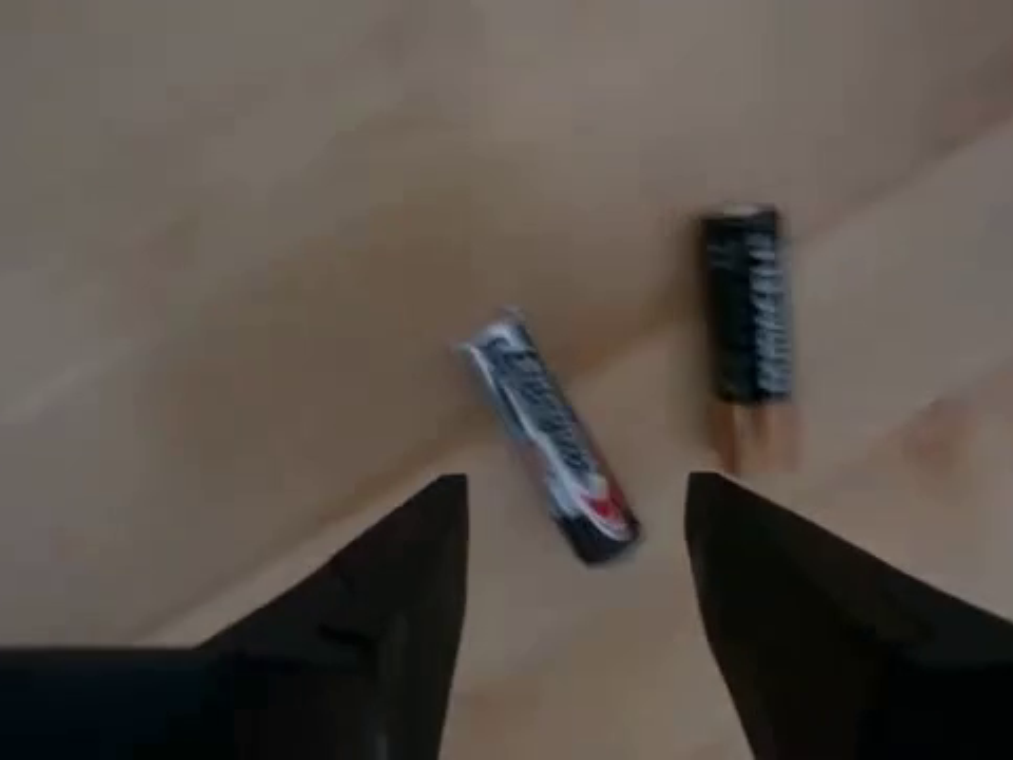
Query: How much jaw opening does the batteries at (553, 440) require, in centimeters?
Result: About 1.3 centimeters.
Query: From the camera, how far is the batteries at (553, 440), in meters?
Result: About 0.123 meters.
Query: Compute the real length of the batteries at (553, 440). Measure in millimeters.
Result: About 51 millimeters.
